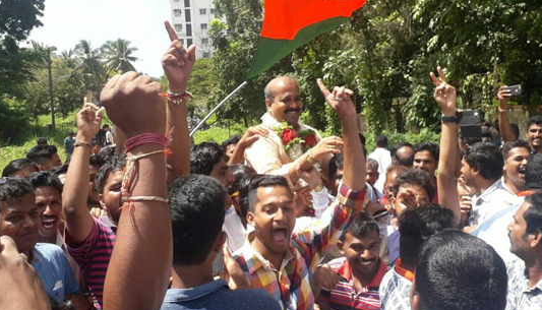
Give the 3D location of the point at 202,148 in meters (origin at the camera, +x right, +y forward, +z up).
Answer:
(-0.52, 4.33, 0.05)

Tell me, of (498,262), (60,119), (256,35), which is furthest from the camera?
(60,119)

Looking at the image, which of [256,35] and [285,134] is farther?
[256,35]

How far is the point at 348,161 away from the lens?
2884 millimetres

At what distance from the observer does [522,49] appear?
14.4 m

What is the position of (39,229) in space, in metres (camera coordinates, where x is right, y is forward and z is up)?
(-1.28, 3.06, -0.41)

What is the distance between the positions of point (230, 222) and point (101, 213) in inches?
44.1

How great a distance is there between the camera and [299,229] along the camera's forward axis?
11.6 feet

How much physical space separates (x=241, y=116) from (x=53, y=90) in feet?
66.2

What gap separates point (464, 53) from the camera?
1296 cm

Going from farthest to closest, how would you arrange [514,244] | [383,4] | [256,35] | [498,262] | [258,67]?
[256,35]
[383,4]
[258,67]
[514,244]
[498,262]

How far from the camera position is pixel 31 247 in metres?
2.89

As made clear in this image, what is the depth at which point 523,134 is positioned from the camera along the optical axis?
14824 mm

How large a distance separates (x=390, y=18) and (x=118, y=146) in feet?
48.9

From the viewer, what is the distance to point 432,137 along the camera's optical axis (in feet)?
54.8

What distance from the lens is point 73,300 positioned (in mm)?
2863

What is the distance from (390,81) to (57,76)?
38118 millimetres

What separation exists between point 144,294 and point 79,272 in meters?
1.94

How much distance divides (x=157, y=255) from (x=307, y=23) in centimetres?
326

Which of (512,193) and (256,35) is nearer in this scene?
(512,193)

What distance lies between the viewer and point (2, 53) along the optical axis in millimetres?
32392

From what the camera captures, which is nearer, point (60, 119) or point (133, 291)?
point (133, 291)

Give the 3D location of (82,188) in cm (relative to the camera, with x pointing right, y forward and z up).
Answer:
(-91, 270, -16)
